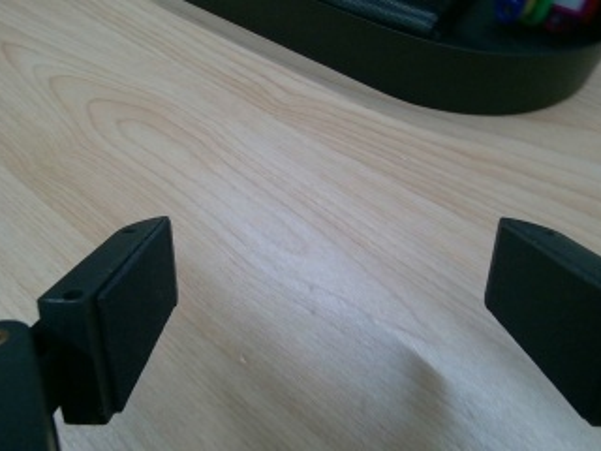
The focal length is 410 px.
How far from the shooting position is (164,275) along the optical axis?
88 mm

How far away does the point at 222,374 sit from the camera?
11.2cm

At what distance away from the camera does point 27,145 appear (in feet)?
0.538

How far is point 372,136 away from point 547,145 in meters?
0.075

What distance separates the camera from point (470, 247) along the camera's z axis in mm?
141

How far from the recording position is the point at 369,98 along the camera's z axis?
0.190 m

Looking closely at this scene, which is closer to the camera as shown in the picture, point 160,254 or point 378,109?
point 160,254

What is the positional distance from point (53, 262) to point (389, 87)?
154 millimetres

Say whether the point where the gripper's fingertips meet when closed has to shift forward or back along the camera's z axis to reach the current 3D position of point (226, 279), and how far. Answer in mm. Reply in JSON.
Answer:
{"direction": "forward", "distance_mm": 18}

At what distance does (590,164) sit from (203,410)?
17.4 centimetres

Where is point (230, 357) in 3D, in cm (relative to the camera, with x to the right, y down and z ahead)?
(-2.0, 3.7, 11.5)

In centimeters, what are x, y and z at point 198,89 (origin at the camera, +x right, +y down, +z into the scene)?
(-4.8, -6.4, 19.0)

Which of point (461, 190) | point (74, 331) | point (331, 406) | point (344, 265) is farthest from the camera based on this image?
point (461, 190)

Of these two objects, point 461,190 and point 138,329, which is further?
point 461,190

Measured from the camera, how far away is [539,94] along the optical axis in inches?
7.09

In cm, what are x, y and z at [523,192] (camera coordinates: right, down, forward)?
(8.6, -1.3, 15.8)

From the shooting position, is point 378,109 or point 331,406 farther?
point 378,109

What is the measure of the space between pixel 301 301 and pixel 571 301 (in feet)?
0.240

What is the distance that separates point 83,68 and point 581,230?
227 mm

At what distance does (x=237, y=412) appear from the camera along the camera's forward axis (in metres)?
0.107

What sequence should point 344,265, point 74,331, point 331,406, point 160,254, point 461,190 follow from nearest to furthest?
point 74,331, point 160,254, point 331,406, point 344,265, point 461,190

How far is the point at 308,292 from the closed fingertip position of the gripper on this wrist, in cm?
2.2

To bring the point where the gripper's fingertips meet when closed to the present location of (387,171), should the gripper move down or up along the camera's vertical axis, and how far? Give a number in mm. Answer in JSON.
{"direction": "up", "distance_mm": 28}

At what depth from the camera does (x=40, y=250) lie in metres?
0.134

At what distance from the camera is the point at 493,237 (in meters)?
0.144

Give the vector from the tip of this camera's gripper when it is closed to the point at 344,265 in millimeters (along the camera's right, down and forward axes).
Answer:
(6, 7, 22)

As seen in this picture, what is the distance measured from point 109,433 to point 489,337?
10.8 centimetres
